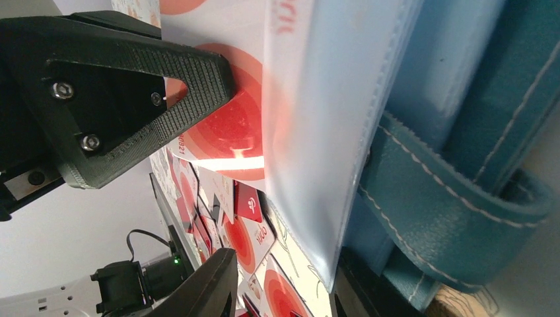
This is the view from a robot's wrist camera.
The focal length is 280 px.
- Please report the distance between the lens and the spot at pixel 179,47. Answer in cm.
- That's 9.1 centimeters.
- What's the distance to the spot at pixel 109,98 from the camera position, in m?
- 0.115 meters, roughly.
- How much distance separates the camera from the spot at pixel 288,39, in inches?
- Estimated at 3.1 inches.
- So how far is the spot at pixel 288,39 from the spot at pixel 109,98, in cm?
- 8.1 centimeters
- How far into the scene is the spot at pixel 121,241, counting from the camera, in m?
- Estimated at 0.756 meters.
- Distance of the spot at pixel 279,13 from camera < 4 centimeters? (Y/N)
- N
